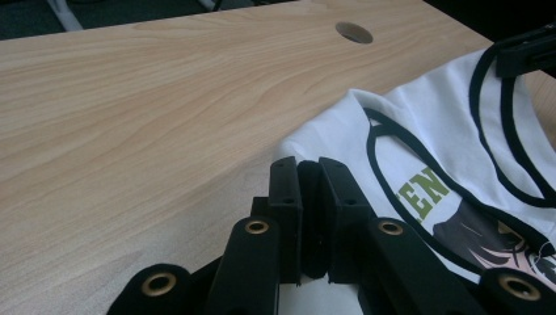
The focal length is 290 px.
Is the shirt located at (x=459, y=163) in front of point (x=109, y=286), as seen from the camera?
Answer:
No
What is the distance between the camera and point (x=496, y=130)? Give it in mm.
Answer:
Around 238 millimeters
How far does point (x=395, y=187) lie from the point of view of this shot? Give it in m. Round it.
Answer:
Around 0.20 meters
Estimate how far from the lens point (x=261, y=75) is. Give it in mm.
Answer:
Around 251 millimeters
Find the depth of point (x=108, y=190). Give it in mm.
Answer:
Around 154 millimeters
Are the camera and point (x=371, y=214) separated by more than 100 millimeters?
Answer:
No
